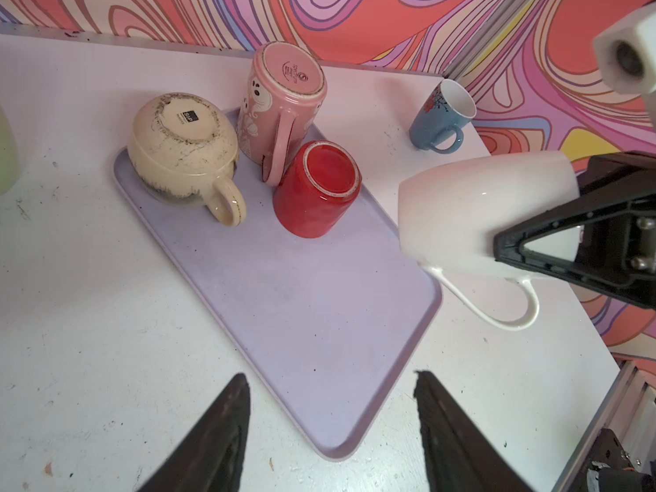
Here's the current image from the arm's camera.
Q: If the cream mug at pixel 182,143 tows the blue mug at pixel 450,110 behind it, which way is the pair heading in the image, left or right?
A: left
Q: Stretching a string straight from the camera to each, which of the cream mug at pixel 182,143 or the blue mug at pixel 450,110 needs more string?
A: the blue mug
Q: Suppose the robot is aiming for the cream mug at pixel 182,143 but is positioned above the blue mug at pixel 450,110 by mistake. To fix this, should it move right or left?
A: left
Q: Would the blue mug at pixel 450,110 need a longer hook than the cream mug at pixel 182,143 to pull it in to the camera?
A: yes
